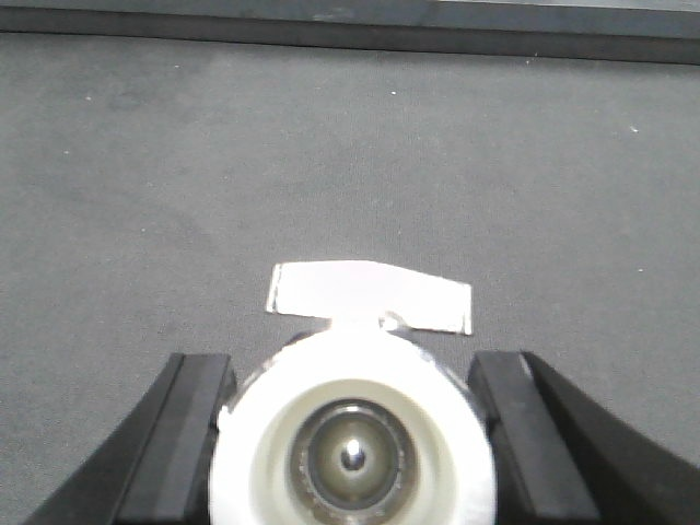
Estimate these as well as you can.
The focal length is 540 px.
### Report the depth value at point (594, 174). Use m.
I'd estimate 0.621 m.

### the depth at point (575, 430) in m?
It's about 0.082 m away.

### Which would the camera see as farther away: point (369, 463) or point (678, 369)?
Point (678, 369) lies farther out.

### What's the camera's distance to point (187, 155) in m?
Estimated at 0.635 m.

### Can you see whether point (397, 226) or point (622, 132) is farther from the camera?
Point (622, 132) is the more distant one.

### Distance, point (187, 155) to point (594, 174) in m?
They're about 0.470 m apart.

